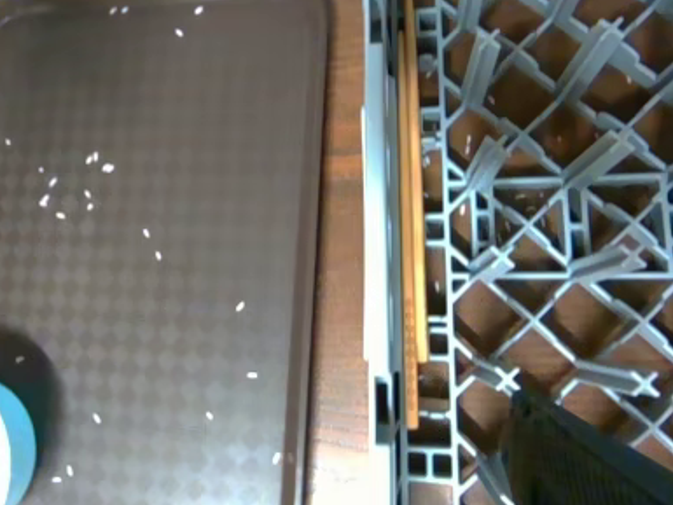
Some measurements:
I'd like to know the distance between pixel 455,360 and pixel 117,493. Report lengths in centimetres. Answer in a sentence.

It's about 23.1 centimeters.

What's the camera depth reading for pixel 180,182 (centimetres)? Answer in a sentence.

It's about 38.3 centimeters away.

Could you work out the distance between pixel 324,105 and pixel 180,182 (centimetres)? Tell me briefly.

Around 11.1 centimeters.

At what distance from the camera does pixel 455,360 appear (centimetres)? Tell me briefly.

Estimated at 33.8 centimeters.

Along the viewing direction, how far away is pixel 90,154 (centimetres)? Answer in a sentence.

Pixel 90,154 sits about 39.3 centimeters away.

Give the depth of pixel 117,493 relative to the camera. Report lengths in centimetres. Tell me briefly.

Depth: 35.8 centimeters.

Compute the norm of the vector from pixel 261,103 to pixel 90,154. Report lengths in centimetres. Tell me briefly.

13.2 centimeters

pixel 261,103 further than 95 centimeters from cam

Nope

